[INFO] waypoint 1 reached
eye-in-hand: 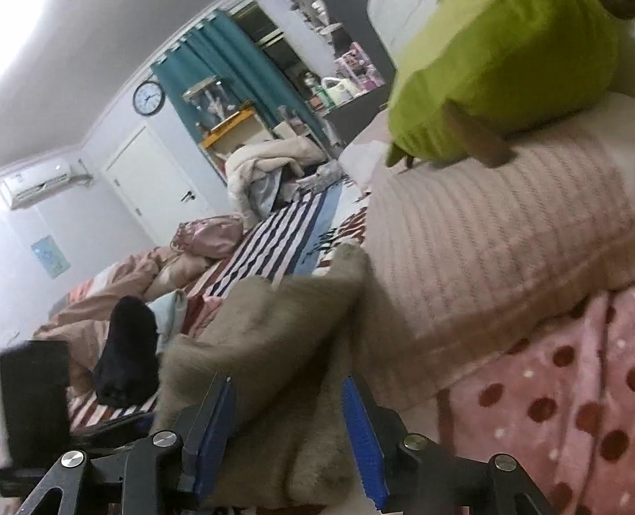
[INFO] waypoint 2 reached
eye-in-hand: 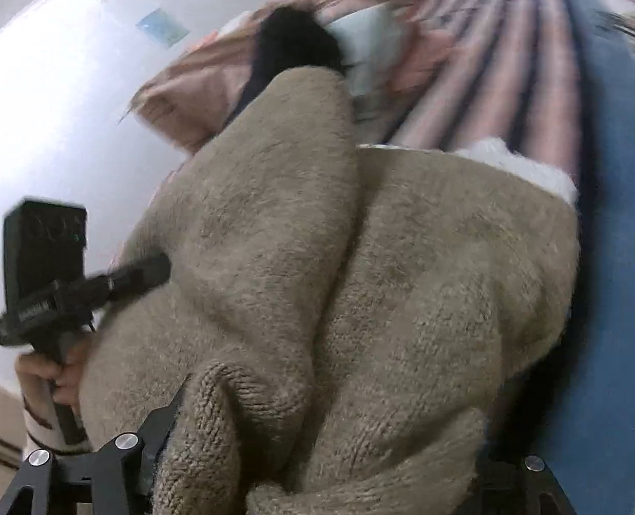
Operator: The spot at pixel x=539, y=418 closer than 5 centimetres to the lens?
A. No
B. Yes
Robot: A
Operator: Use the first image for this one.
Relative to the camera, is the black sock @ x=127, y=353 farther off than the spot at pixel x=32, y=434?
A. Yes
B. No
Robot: A
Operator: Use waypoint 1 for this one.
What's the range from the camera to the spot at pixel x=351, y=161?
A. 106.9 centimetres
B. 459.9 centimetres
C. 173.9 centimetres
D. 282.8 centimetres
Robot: A
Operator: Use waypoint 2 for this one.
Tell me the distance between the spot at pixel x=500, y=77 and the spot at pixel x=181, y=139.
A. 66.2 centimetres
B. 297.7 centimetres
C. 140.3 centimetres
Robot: A
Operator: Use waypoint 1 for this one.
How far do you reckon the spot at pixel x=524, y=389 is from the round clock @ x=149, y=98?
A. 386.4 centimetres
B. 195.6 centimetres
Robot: A
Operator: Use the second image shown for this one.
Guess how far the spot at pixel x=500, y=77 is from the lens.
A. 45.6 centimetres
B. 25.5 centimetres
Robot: B
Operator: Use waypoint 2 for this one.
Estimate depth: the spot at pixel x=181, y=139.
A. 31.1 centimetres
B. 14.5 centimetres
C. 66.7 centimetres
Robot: C
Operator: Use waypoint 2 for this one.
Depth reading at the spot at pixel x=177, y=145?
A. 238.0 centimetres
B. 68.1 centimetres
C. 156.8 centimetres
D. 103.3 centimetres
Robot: B
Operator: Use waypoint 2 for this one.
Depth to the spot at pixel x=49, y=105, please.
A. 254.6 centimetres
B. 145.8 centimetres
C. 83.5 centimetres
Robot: B
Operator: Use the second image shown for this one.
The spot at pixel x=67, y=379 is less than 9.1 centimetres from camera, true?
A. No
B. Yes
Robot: A
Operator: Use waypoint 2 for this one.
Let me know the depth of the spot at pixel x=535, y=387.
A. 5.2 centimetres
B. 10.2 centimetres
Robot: B
